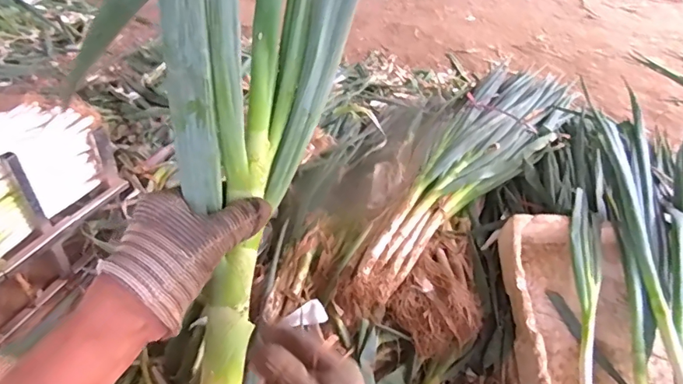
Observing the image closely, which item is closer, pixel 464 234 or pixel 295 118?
pixel 295 118

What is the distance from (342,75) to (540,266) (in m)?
1.11

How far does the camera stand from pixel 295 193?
1156 mm

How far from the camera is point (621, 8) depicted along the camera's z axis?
2281 mm

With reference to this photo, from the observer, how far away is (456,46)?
7.043 feet

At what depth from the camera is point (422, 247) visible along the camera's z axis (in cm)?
97.4

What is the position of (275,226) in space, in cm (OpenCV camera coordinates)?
(-16.3, 8.6, 112.3)

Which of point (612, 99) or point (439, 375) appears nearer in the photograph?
point (439, 375)

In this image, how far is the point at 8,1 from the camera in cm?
203.9

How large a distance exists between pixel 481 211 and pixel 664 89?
1.18 metres

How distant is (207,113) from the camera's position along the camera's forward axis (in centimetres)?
30.0

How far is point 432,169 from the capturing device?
105.6cm

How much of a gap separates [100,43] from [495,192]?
3.093ft

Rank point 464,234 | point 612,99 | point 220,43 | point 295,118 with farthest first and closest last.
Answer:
point 612,99
point 464,234
point 295,118
point 220,43

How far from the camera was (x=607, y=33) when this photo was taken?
2128 mm

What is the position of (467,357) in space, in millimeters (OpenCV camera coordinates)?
(262, 343, 942)

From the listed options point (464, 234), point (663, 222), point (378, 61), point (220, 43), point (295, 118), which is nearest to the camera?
point (220, 43)

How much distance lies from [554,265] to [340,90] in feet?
3.42

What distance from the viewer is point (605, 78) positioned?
1.86 metres

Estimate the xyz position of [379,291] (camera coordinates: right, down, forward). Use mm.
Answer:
(77, 202, 923)

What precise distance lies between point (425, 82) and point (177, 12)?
1695 millimetres

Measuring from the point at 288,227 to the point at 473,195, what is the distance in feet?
1.43

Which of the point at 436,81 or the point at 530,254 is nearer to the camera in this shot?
the point at 530,254
